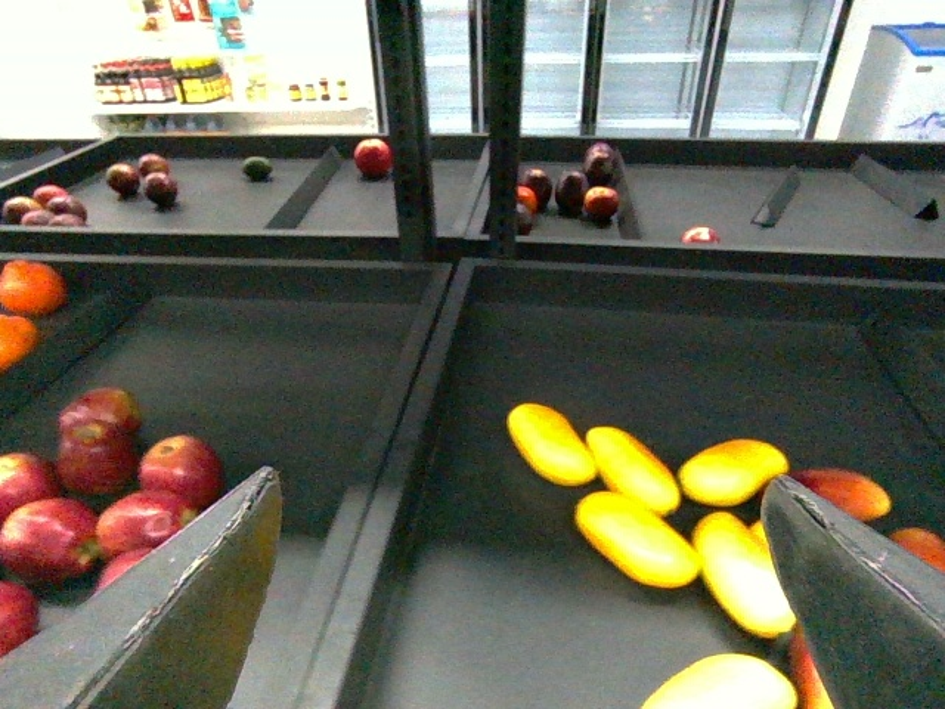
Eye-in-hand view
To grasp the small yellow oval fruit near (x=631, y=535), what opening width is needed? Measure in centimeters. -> About 5.8 centimeters.
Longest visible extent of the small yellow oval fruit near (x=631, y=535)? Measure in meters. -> I make the small yellow oval fruit near (x=631, y=535) about 0.115 meters.
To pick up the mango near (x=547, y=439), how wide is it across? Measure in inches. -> roughly 2.5 inches
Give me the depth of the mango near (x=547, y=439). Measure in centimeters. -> It's 63.5 centimeters away.
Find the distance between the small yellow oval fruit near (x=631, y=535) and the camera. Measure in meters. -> Looks like 0.524 meters.
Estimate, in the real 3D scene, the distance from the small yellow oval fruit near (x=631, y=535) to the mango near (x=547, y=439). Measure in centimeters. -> ~14.6 centimeters
